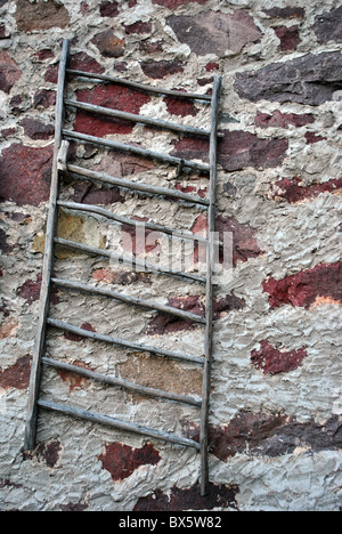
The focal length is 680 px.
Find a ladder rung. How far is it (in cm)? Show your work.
Pixel: (117, 423)
Opposite edges: (38, 402), (200, 446)
Apparent size = sqrt((200 - 38)^2 + (446 - 402)^2) = 168 px
Physical size: about 66.4 cm
Depth = focal length * physical size / apparent size = 680 * 66.4 / 168 = 268.8 cm
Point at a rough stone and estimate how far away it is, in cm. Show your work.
Pixel: (189, 499)
Opposite edges: (136, 504), (236, 495)
Apparent size = sqrt((236 - 136)^2 + (504 - 495)^2) = 100 px
Physical size: about 39.4 cm
Depth = focal length * physical size / apparent size = 680 * 39.4 / 100 = 267.9 cm
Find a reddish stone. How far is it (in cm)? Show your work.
Pixel: (236, 151)
Opposite edges: (174, 148), (285, 152)
Apparent size = sqrt((285 - 174)^2 + (152 - 148)^2) = 111 px
Physical size: about 48.2 cm
Depth = focal length * physical size / apparent size = 680 * 48.2 / 111 = 295.3 cm
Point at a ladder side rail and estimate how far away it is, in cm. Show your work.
Pixel: (210, 281)
Opposite edges: (203, 493), (217, 75)
Apparent size = sqrt((217 - 203)^2 + (493 - 75)^2) = 418 px
Physical size: about 178.7 cm
Depth = focal length * physical size / apparent size = 680 * 178.7 / 418 = 290.7 cm
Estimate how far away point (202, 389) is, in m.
2.736
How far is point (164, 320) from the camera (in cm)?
283.0
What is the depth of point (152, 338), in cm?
281.1
